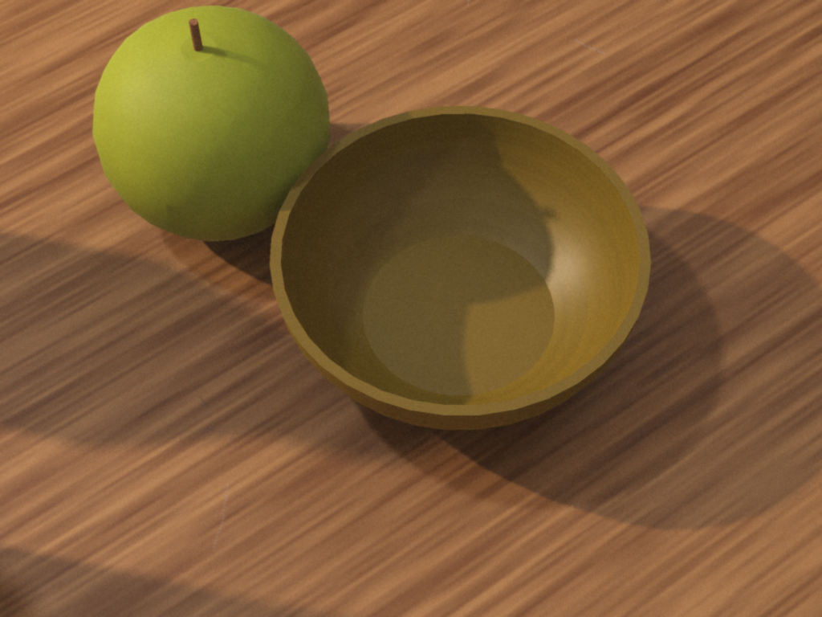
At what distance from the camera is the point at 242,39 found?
42.3 cm

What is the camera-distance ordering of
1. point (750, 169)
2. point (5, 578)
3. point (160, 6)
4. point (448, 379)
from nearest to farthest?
point (5, 578) < point (448, 379) < point (750, 169) < point (160, 6)

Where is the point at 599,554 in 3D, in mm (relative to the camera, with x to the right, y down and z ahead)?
(49, 65, 403)

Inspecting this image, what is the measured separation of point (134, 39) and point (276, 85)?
1.73 inches

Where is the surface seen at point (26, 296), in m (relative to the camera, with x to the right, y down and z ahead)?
(-0.113, -0.004, 0.451)

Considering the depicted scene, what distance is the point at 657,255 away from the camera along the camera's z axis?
0.456 meters

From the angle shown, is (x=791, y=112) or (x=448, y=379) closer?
(x=448, y=379)

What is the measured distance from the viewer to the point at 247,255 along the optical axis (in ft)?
1.503

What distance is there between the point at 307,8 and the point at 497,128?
10.4 centimetres

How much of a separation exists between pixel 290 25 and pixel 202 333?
12.3cm

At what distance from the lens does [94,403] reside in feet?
1.413

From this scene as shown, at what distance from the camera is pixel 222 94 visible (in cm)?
41.4

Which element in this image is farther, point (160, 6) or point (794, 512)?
point (160, 6)

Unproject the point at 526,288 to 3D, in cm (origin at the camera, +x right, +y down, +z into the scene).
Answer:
(3.4, -0.6, 44.5)

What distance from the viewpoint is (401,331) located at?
43.7cm

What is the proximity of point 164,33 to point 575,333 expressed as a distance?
14.2 cm

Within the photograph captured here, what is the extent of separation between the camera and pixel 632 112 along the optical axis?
486mm

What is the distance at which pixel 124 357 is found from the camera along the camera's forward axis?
1.440 ft

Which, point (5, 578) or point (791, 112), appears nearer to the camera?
point (5, 578)

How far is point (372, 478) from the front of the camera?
416 mm

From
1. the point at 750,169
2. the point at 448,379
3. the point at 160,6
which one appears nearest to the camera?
the point at 448,379

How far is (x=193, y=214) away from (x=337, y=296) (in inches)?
1.85
